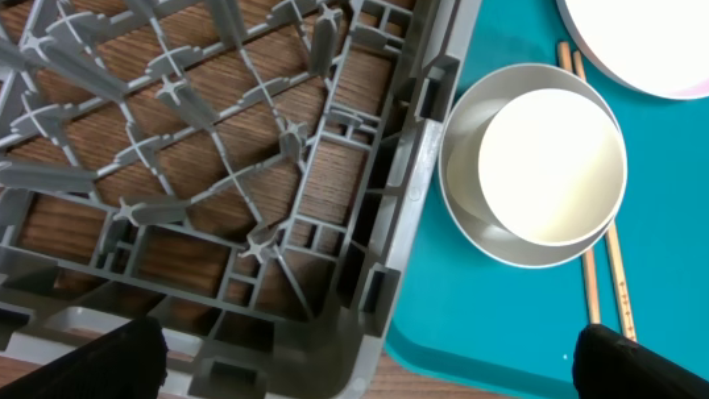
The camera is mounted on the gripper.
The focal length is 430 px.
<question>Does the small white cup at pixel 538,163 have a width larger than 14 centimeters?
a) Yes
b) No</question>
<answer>b</answer>
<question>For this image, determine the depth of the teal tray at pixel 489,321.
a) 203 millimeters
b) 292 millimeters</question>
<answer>b</answer>
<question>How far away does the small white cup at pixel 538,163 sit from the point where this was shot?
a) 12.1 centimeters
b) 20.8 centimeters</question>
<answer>b</answer>
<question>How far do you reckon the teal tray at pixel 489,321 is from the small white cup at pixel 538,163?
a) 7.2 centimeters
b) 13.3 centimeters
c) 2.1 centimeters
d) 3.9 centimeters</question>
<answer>b</answer>
